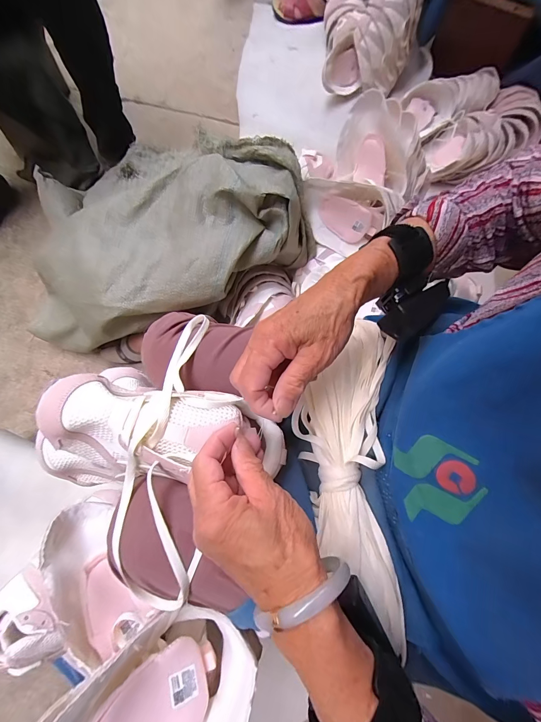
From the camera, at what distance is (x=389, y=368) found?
0.34 metres

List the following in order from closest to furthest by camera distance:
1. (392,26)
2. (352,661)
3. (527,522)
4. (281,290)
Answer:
(352,661) → (527,522) → (281,290) → (392,26)

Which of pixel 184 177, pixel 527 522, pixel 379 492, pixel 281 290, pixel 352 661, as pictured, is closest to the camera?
pixel 352 661

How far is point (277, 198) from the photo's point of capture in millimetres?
566

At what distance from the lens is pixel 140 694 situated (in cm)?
28.6

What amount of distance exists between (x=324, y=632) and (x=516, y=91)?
1.46m

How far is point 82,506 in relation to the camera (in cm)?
37.9

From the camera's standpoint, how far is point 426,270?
0.875 feet

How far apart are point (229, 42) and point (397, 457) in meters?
1.74

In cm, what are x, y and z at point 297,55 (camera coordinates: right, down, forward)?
(10.4, -117.3, 119.2)

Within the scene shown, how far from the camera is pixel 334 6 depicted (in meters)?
1.14

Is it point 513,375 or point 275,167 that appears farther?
point 275,167

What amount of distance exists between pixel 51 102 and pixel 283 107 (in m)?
0.71

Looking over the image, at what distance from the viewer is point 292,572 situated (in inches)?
6.96

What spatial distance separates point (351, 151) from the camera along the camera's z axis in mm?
696

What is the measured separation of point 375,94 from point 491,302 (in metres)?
0.57

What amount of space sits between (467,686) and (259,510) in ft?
0.81

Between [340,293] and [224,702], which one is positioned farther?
[224,702]

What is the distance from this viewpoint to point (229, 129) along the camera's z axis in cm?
107.6

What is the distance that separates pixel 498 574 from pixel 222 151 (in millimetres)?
769

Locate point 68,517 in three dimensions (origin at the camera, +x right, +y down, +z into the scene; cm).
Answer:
(-24.1, 18.7, 37.1)

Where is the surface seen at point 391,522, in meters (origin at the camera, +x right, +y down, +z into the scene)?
(0.116, 0.155, 0.297)

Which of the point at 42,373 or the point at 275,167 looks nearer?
the point at 275,167
